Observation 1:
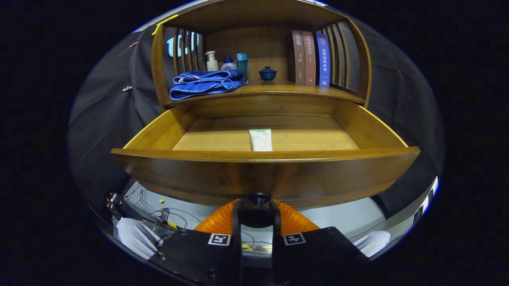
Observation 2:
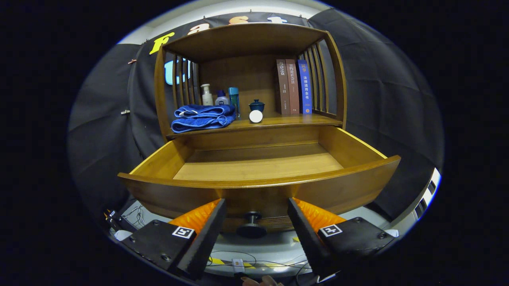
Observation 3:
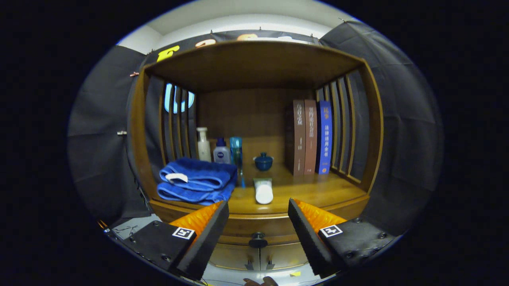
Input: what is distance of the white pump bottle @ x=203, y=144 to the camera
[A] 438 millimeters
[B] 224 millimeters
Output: [A]
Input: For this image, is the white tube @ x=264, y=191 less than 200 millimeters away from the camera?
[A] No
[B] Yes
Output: [A]
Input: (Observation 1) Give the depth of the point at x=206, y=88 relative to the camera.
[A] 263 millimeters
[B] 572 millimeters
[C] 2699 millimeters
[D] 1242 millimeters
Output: [A]
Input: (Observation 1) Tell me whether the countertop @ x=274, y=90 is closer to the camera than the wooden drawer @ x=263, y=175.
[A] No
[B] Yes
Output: [A]
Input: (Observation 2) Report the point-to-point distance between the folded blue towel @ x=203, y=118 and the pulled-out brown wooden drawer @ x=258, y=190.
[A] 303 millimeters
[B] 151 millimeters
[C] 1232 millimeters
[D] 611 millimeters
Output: [A]
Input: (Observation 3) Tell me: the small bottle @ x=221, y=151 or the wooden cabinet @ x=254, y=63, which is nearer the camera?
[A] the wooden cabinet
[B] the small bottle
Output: [A]
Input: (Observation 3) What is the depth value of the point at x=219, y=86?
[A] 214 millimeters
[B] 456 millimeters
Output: [B]
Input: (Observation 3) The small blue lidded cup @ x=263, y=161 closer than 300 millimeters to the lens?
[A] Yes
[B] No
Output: [B]
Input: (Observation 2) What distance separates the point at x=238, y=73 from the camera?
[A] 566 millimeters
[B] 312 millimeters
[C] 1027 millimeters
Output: [A]
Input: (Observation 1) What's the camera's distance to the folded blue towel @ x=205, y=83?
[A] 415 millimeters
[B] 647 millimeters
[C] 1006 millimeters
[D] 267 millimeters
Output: [D]
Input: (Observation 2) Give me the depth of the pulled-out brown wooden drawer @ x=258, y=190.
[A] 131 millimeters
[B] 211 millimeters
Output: [A]
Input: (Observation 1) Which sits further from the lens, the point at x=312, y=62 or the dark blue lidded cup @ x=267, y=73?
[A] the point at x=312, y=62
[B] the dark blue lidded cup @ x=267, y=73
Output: [B]
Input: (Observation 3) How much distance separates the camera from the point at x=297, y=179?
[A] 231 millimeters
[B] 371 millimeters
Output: [B]
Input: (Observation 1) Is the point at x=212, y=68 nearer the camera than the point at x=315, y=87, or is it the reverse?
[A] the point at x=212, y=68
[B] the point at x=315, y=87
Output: [B]
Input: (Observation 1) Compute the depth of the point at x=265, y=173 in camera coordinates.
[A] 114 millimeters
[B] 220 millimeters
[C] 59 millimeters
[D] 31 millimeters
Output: [A]
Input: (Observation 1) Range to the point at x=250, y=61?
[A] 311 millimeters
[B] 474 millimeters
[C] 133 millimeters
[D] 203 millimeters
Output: [B]
